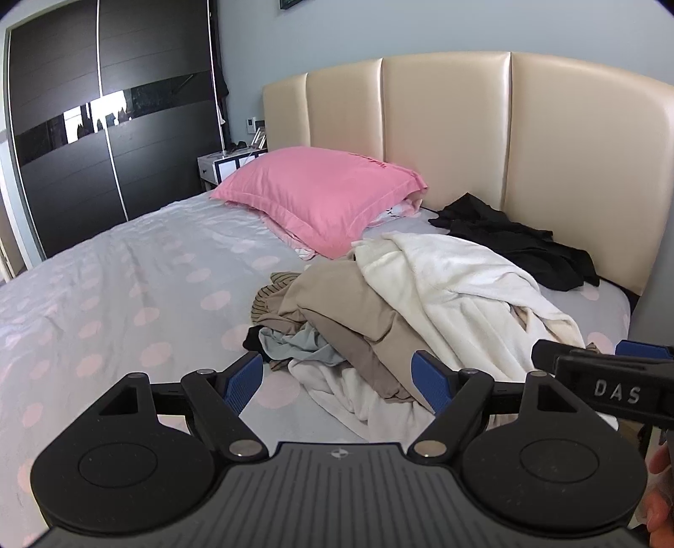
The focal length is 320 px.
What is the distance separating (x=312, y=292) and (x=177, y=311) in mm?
363

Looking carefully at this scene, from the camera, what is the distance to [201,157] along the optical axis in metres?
1.905

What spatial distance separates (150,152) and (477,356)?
2.515m

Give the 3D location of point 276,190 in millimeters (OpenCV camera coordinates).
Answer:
(-208, -293, 981)

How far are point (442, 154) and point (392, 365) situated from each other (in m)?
0.770

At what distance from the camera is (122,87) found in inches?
61.24

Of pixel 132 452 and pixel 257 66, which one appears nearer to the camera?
pixel 132 452

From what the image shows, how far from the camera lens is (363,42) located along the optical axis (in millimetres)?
1011

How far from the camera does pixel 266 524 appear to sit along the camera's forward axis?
1.56 inches

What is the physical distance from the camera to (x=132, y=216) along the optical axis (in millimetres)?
2025

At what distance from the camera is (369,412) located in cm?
36.0

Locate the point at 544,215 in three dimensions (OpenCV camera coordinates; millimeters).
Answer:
(552, -176, 707)

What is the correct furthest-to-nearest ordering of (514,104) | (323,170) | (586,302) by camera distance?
(323,170), (514,104), (586,302)

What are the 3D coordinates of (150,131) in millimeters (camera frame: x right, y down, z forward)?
(-1438, -1132, 1865)

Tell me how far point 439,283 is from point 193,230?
963mm

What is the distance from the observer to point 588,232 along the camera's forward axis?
0.611m

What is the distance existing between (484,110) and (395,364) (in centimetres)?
75.3

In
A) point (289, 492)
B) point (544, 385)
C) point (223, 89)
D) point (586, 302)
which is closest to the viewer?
point (289, 492)

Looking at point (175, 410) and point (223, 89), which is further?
point (223, 89)

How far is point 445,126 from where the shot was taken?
33.03 inches

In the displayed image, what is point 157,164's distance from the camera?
2.011m

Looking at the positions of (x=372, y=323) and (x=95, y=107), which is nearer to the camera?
(x=372, y=323)

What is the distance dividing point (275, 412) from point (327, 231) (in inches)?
21.32
